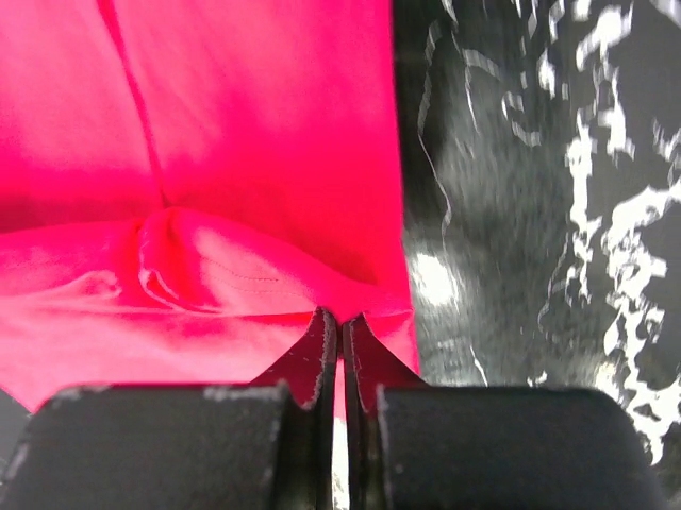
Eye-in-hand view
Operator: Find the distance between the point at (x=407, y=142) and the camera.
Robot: about 0.186 meters
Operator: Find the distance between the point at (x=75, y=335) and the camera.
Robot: about 0.205 meters
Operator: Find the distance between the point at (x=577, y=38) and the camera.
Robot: about 0.164 meters
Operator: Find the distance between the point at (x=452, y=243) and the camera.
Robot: about 0.202 meters
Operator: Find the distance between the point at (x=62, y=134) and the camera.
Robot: about 0.186 meters
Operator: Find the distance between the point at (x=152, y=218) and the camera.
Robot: about 0.181 meters
